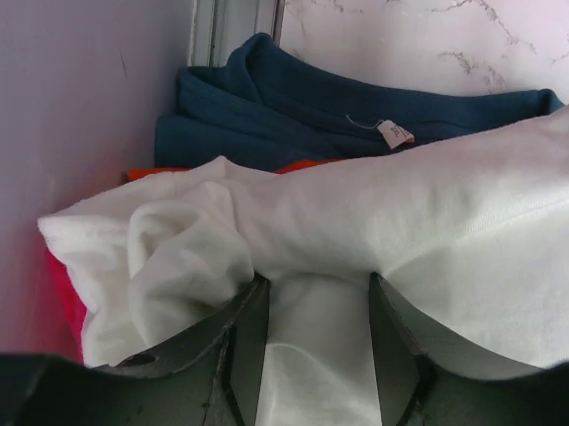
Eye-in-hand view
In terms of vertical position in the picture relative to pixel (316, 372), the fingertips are further up.
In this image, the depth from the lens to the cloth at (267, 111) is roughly 20 centimetres.
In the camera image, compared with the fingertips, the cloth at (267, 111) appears higher.
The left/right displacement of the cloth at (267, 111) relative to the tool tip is 3 centimetres to the left.
